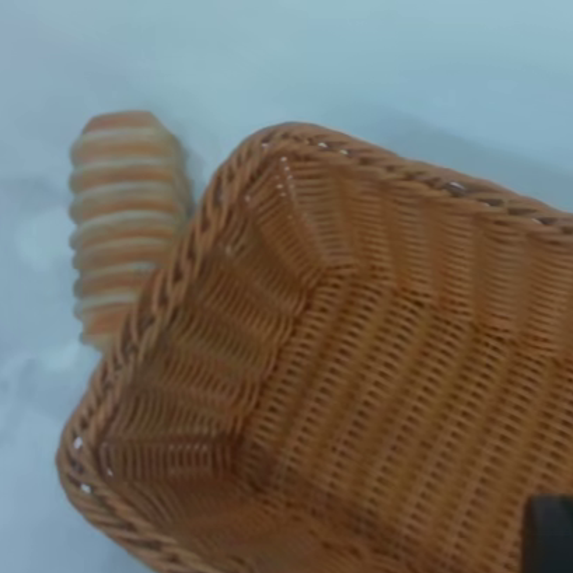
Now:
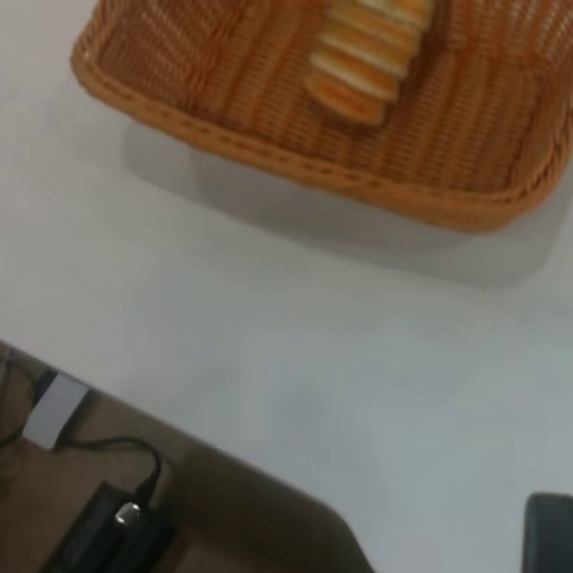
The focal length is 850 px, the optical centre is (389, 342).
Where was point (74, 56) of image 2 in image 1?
[62, 453]
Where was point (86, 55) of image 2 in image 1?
[77, 444]
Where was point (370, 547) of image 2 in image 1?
out of view
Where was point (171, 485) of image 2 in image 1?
out of view
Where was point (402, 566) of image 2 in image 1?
out of view
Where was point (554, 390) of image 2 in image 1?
out of view
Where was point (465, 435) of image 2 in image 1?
out of view
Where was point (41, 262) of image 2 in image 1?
out of view
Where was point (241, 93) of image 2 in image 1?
[302, 421]
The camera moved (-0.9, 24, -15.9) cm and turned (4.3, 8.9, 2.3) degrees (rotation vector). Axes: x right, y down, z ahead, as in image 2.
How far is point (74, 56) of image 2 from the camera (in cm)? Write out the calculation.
Match in image 1: (62, 453)
Lens distortion: small
Corrected for the turn = (62, 453) rotated by (-4.3, -8.9, -2.3) degrees = (-100, 547)
Disparity in y = 547 - 56 = 491 px
Pixels from centre = 547 - 342 = 205 px
Depth = (focal length · move down - pixels from centre · move ahead) / disparity = (850 · 24 - 205 · (-15.9)) / 491 = (20400 - (-3259.5)) / 491 = 23659.5 / 491 = 48.2 cm
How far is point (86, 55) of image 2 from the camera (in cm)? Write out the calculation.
Match in image 1: (77, 444)
Lens distortion: small
Corrected for the turn = (77, 444) rotated by (-4.3, -8.9, -2.3) degrees = (-82, 536)
Disparity in y = 536 - 55 = 481 px
Pixels from centre = 536 - 342 = 194 px
Depth = (focal length · move down - pixels from centre · move ahead) / disparity = (850 · 24 - 194 · (-15.9)) / 481 = (20400 - (-3084.6)) / 481 = 23484.6 / 481 = 48.8 cm
